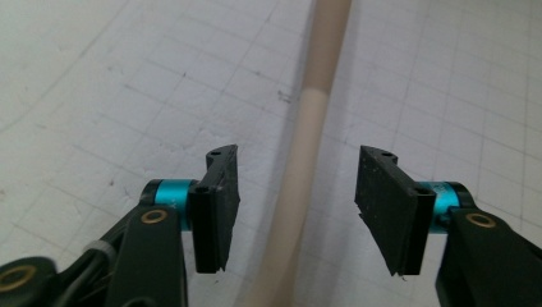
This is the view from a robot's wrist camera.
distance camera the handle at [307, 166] 13.9 cm
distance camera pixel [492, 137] 15.6 cm
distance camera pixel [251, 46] 16.4 cm
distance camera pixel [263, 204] 13.0 cm
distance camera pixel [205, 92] 14.9 cm
